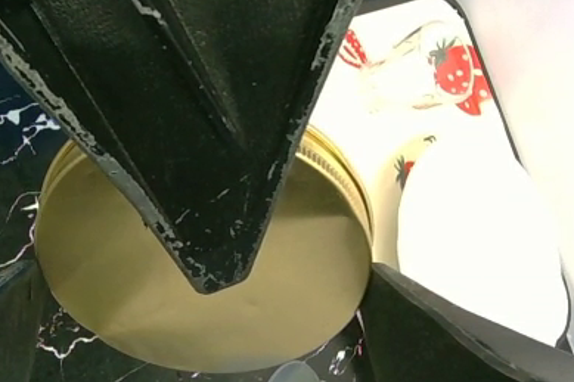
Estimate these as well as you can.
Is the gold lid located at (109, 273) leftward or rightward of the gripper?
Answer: left
